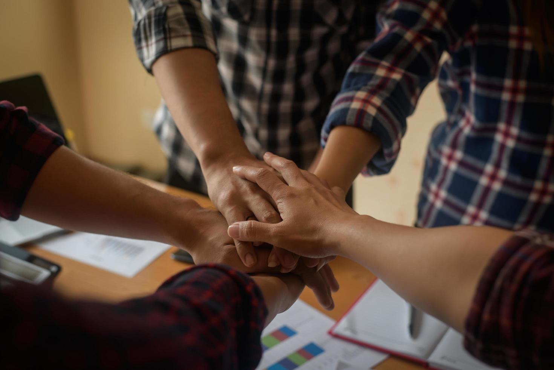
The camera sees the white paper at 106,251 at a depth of 1.33 m.
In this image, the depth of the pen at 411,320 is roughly 1.13 m.
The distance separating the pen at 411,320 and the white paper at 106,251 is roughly 0.58 m.
